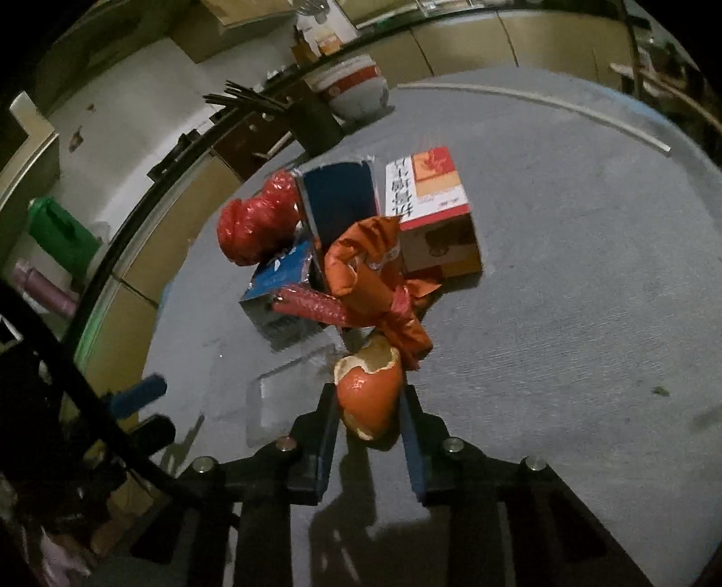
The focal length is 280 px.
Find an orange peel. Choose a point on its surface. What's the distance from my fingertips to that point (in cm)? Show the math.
Where the fingertips would meet: pixel (367, 393), depth ≈ 12.9 cm
Orange peel: pixel (370, 398), depth ≈ 10.8 cm
Forward = object depth - fingertip depth = 10.8 - 12.9 = -2.1 cm
Right of the fingertips ≈ 0.1 cm
Down from the fingertips ≈ -0.4 cm
Total distance = √(forward² + right² + down²) = √((-2.1)² + 0.1² + (-0.4)²) = 2.1 cm
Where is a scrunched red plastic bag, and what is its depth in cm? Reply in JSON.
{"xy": [257, 221], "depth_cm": 17.3}
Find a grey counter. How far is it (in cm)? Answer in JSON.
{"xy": [564, 294], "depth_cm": 11.8}
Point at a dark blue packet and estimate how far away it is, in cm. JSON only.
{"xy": [341, 199], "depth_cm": 12.1}
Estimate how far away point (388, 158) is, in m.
0.271
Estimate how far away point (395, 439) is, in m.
0.127
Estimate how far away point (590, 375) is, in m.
0.094
